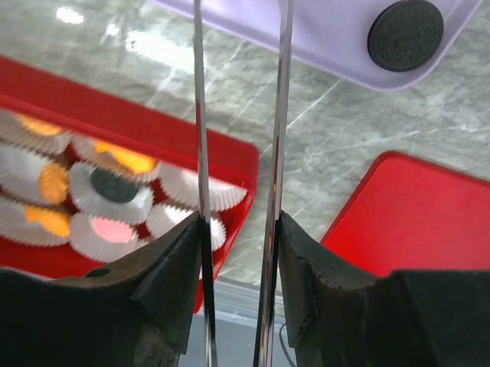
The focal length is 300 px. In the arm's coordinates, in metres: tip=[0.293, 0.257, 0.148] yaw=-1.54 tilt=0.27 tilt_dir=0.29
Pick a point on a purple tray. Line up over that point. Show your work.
Purple tray: at (331, 30)
Going straight down, the gripper lands at: (257, 114)
Offset right in the picture ≈ 0.052 m
Offset up in the picture ≈ 0.065 m
Picture right, in the arm's axes = (cos(yaw), sin(yaw)) = (cos(-1.54), sin(-1.54)) = (0.031, -1.000)
Picture up, in the arm's axes = (-sin(yaw), cos(yaw)) = (1.000, 0.031)
Move = offset right · picture right + offset up · picture up = 0.052 · (0.031, -1.000) + 0.065 · (1.000, 0.031) = (0.067, -0.050) m
Goal = tip + move = (0.293, 0.257) + (0.067, -0.050) = (0.360, 0.207) m
Length of the move = √(0.067² + (-0.050)²) = 0.084 m
Lined up already (within 0.02 m)? 0.084 ≥ 0.02, so no
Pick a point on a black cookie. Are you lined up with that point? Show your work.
Black cookie: at (406, 34)
Going straight down, the gripper lands at: (257, 114)
Offset right in the picture ≈ 0.100 m
Offset up in the picture ≈ 0.066 m
Picture right, in the arm's axes = (cos(yaw), sin(yaw)) = (cos(-1.54), sin(-1.54)) = (0.031, -1.000)
Picture up, in the arm's axes = (-sin(yaw), cos(yaw)) = (1.000, 0.031)
Move = offset right · picture right + offset up · picture up = 0.100 · (0.031, -1.000) + 0.066 · (1.000, 0.031) = (0.069, -0.098) m
Goal = tip + move = (0.293, 0.257) + (0.069, -0.098) = (0.362, 0.159) m
Length of the move = √(0.069² + (-0.098)²) = 0.120 m
Lined up (within 0.02 m)? 0.120 ≥ 0.02, so no
